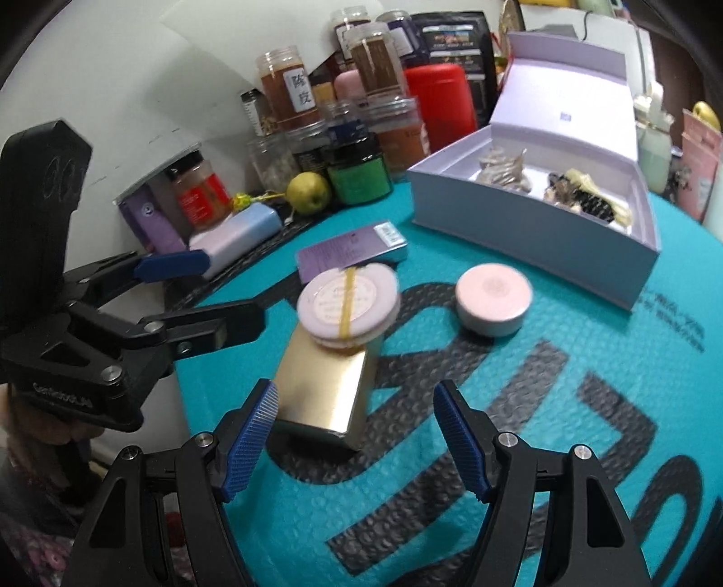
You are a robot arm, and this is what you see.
I want to know how far the spot at (191, 261) is from the camera. Tell me briefly. -> 17.3 cm.
How long would a straight line from the spot at (396, 348) to the spot at (404, 398) be? Answer in a sentence. -> I'd say 3.5 cm.
Depth of the spot at (570, 331) from the viewer? Tell me briefly. -> Estimated at 14.4 cm.
Is the spot at (297, 400) less than 18 cm away from where the picture was taken? -> yes
How far does the camera sit from the spot at (440, 510)? Tell me briefly. -> Roughly 10.4 cm from the viewpoint.
Calculate the distance from the spot at (440, 510) to the spot at (275, 396). Tell me briefly. -> Just about 9.6 cm.
Determine whether the spot at (275, 396) or the spot at (396, 348) is closer to the camera. Answer in a sentence. -> The spot at (275, 396) is in front.
Give me the range from the camera to the spot at (404, 398). Tell me briefly. -> Around 15.1 cm.
